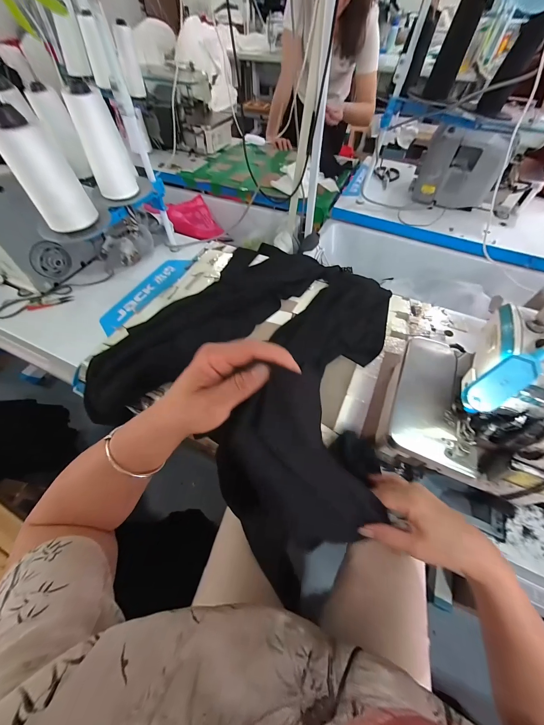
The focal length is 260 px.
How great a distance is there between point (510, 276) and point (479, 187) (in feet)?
1.04

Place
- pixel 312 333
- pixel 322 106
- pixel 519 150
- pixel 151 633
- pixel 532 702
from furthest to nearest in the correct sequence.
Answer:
pixel 519 150
pixel 322 106
pixel 312 333
pixel 532 702
pixel 151 633

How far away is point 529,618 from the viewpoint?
24.9 centimetres

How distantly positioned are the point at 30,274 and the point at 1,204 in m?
0.15

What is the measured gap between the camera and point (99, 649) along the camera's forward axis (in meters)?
0.17

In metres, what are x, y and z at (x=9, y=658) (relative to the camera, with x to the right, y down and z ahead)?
(-0.161, 0.181, 0.161)

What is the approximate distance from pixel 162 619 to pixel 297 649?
0.14m

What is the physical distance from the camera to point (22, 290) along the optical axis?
0.68m

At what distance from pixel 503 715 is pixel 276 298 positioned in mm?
686

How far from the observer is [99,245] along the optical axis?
0.73 meters

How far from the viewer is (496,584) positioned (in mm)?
255

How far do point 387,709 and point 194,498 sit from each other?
1.06 metres

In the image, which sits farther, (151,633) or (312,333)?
(312,333)

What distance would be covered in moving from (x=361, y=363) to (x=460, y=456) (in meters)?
0.24

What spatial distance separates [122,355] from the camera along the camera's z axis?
1.697 feet

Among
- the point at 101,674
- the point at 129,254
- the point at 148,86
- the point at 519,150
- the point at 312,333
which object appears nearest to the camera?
the point at 101,674

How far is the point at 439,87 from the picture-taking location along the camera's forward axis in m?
0.66

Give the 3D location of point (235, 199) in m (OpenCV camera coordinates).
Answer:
(-0.143, -0.643, 1.034)

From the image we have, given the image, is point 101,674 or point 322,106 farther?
point 322,106

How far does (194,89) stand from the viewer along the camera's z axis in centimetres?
101.2

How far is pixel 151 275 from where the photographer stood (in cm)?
70.8

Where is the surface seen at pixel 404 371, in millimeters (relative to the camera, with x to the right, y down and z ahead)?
(219, 15, 434)

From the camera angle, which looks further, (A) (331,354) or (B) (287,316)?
(B) (287,316)
